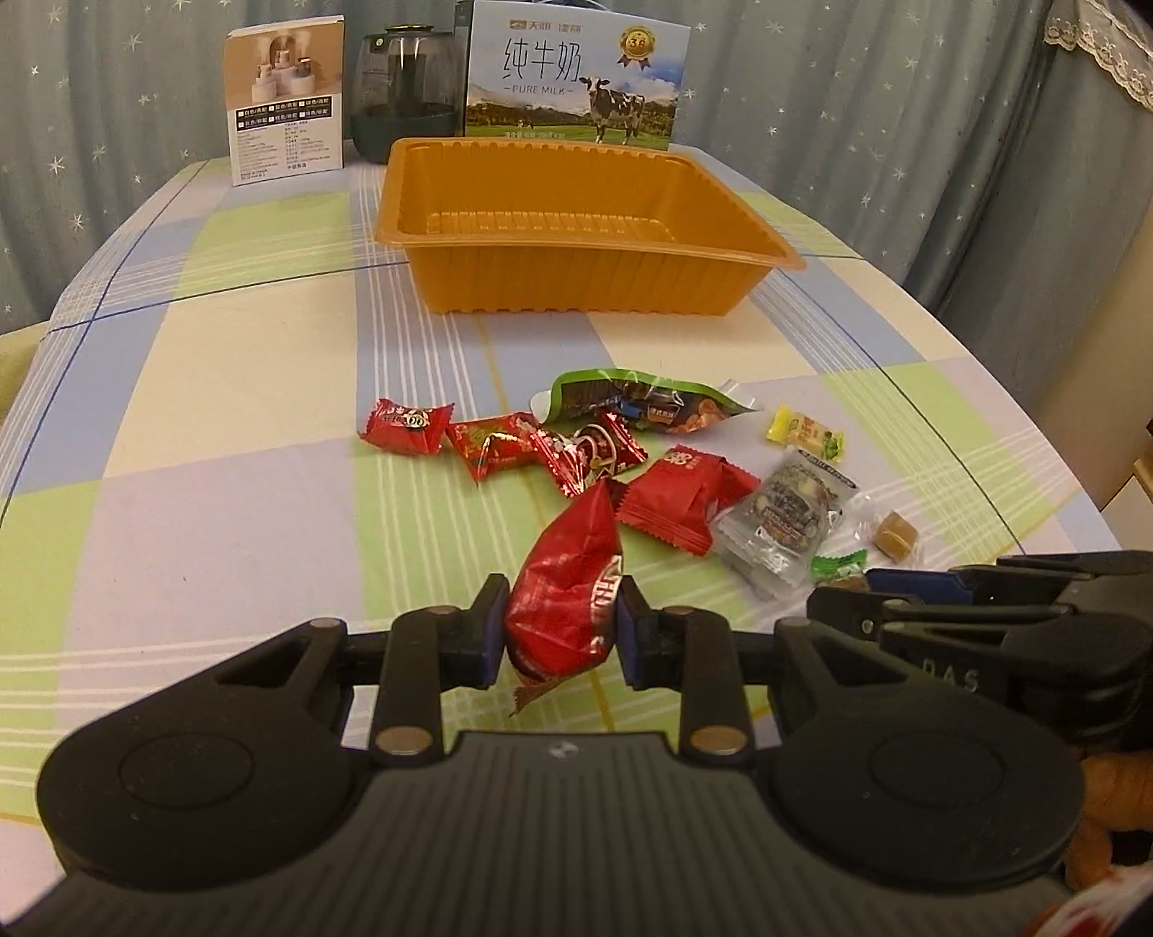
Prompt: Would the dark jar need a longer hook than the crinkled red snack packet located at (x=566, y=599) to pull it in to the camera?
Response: Yes.

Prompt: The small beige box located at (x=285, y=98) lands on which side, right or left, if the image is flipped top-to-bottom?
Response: Left.

